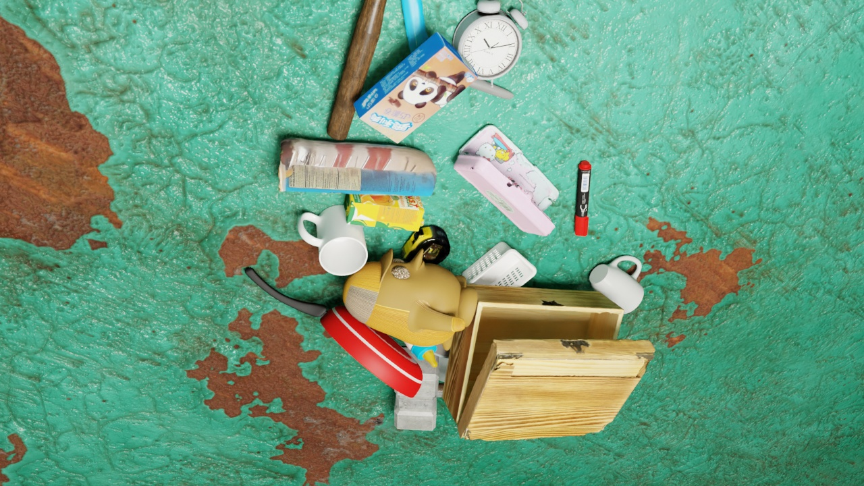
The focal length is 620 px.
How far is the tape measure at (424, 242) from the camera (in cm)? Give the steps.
Edge pixels: (402, 247), (450, 247)
Physical span parallel to the image plane ≈ 8.2 cm
Span in pixels = 450 − 402 = 48 px
Distance from the camera = focal length × physical span / span in pixels = 620 × 8.2 / 48 = 105.9 cm
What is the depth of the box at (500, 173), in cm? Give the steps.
Edge pixels: (463, 144), (554, 227)
Physical span parallel to the image plane ≈ 19.9 cm
Span in pixels = √((554 − 463)² + (227 − 144)²) = 123 px
Distance from the camera = focal length × physical span / span in pixels = 620 × 19.9 / 123 = 100.3 cm
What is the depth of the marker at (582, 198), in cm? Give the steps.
Edge pixels: (584, 160), (580, 236)
Physical span parallel to the image plane ≈ 13.0 cm
Span in pixels = √((584 − 580)² + (236 − 160)²) = 76 px
Distance from the camera = focal length × physical span / span in pixels = 620 × 13.0 / 76 = 106.1 cm
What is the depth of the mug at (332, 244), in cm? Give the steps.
Edge pixels: (307, 212), (351, 274)
Physical span parallel to the image plane ≈ 12.0 cm
Span in pixels = √((351 − 307)² + (274 − 212)²) = 76 px
Distance from the camera = focal length × physical span / span in pixels = 620 × 12.0 / 76 = 97.9 cm
